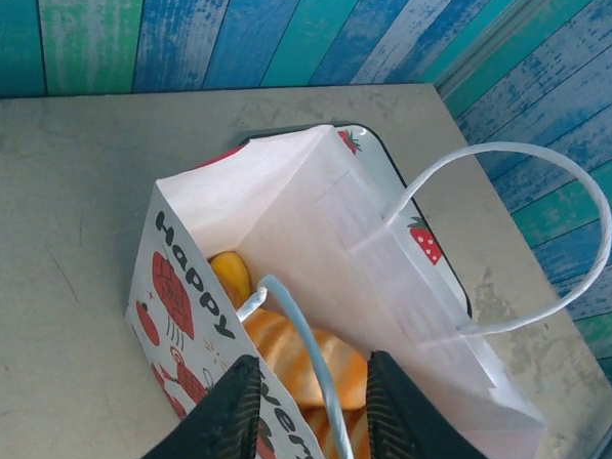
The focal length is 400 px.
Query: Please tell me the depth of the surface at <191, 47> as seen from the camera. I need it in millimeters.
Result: 498mm
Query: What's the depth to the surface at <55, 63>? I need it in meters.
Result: 0.433m
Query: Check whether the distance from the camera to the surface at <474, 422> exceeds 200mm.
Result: yes
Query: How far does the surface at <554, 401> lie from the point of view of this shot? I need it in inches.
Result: 24.0in
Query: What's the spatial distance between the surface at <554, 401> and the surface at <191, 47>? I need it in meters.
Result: 0.734m
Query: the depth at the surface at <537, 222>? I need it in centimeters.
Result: 79.3cm
